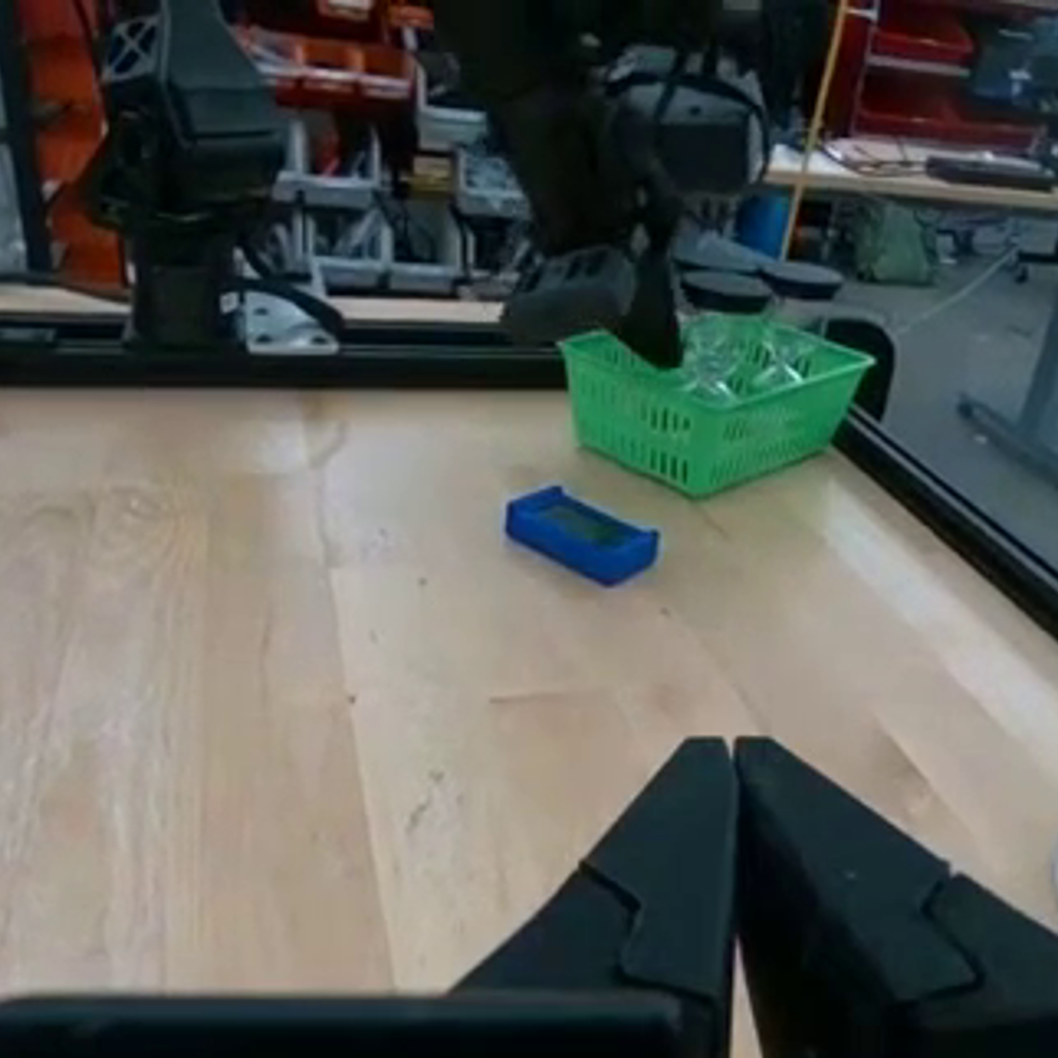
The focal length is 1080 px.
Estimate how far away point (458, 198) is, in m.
2.131
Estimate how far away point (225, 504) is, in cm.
48.6
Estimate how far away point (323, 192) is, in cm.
201.6
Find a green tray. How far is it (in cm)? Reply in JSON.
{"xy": [701, 445], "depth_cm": 53.4}
